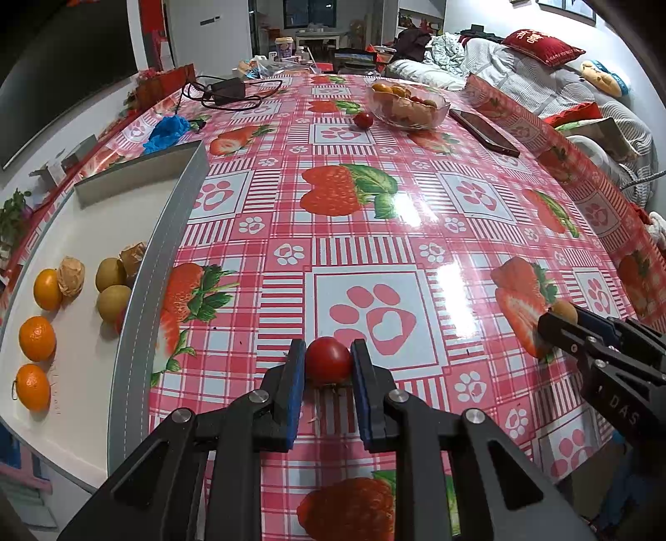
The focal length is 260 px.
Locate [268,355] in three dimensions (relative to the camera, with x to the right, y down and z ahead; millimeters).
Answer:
(-30, 37, 127)

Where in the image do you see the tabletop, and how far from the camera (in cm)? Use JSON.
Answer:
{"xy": [416, 232], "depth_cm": 17.6}

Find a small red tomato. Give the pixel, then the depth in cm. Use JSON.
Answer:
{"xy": [328, 360], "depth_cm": 10.5}

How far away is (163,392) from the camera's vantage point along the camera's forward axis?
11.1cm

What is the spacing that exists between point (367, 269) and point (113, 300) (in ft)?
0.529

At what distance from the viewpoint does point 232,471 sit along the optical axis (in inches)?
1.79

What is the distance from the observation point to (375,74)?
0.681 meters

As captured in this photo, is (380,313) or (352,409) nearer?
(352,409)

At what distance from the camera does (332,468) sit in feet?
0.311

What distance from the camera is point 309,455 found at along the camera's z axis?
9.9 centimetres

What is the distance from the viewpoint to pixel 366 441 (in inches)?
2.51

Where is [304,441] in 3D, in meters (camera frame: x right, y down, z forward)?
(-0.010, 0.073, 0.102)

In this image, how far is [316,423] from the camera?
108mm

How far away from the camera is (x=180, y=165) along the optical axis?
0.711 feet

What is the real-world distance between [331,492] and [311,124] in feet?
1.200

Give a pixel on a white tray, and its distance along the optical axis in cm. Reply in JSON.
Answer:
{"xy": [166, 232], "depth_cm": 14.5}

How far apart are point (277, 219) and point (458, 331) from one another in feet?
0.471

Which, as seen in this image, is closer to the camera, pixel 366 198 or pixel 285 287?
pixel 285 287

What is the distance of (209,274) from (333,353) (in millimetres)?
100

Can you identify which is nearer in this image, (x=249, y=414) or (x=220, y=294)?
(x=249, y=414)
